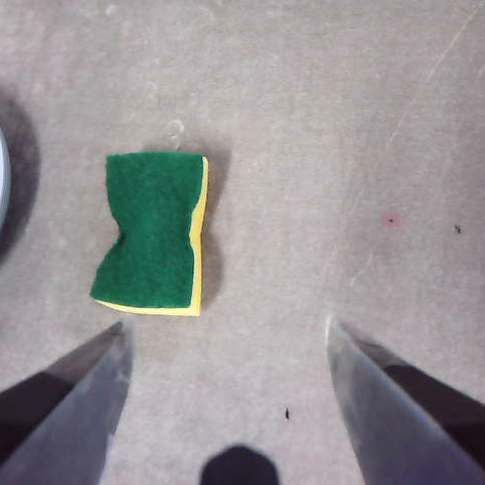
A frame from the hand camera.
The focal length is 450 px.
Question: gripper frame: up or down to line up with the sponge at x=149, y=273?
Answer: Down.

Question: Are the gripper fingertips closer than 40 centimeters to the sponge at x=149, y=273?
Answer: Yes.

